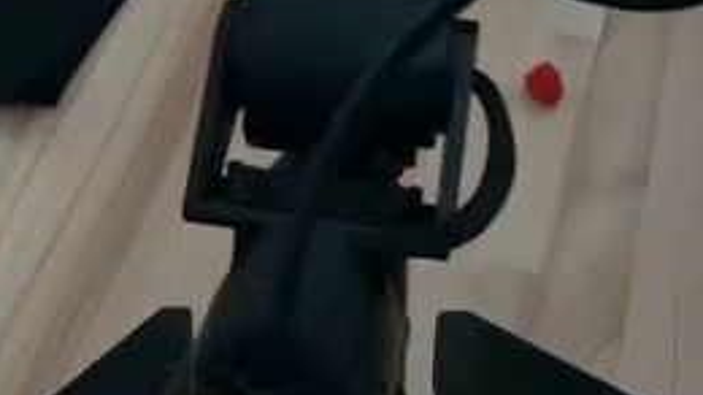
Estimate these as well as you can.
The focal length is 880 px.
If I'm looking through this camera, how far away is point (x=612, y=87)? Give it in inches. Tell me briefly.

Measured from the camera, point (x=612, y=87) is 24.3 inches away.

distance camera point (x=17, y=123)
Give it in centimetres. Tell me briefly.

From the viewpoint of this photo, point (x=17, y=123) is 59.6 centimetres away.

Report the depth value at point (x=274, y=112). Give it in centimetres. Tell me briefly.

From the lens, point (x=274, y=112) is about 25.4 centimetres away.

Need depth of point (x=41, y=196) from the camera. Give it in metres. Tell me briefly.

Seen from the camera, point (x=41, y=196) lies at a depth of 0.565 metres.

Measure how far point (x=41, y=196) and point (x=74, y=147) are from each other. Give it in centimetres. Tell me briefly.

A straight line from point (x=41, y=196) to point (x=74, y=147) would be 4.2 centimetres long.

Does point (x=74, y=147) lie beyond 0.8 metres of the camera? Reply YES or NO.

NO

